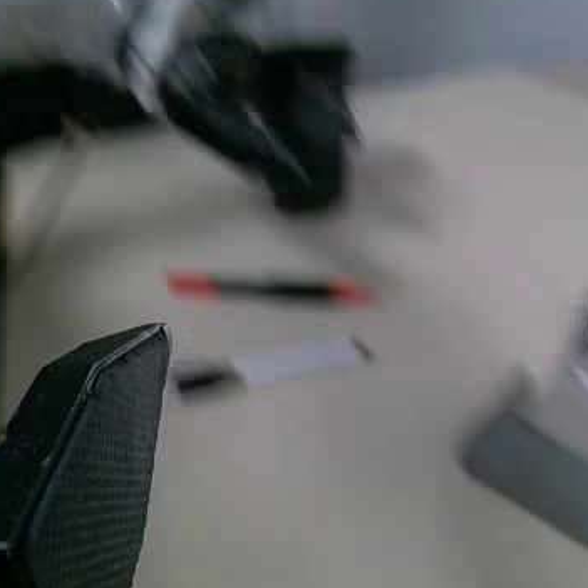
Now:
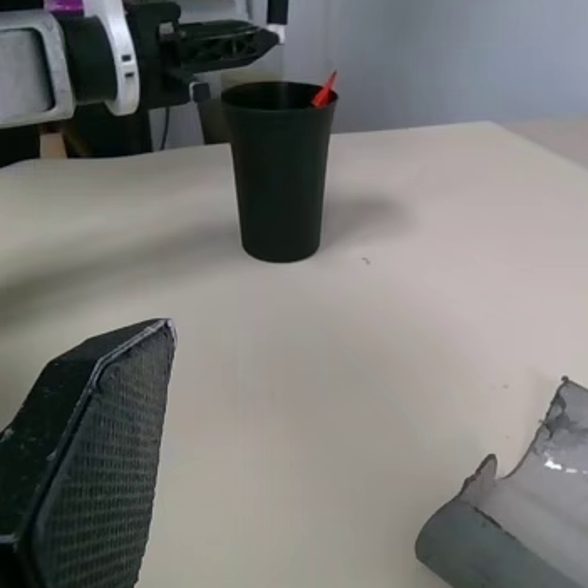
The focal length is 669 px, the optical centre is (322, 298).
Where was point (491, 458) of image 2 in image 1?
[527, 374]
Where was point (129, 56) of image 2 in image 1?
moved
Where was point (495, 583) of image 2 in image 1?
[537, 484]
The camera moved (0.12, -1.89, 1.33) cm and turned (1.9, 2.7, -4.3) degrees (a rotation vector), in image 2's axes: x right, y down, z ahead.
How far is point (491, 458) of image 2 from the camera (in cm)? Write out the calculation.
Same point in image 1: (527, 374)
Lens distortion: small
With the camera's turn undone = (527, 374) rotated by (-1.9, -2.7, 4.3) degrees = (487, 409)
Disparity in y = 409 - 458 = -49 px
Pixels from centre = 409 - 298 = 111 px
Depth = (focal length * move down - pixels from centre * move ahead) / disparity = (669 * (-1.89) - 111 * 1.33) / (-49) = (-1264.41 - 147.63) / (-49) = -1412.04 / (-49) = 28.8 cm
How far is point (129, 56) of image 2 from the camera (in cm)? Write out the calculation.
Same point in image 1: it moved, so can't triangulate
Depth by eye ~ 38.2 cm
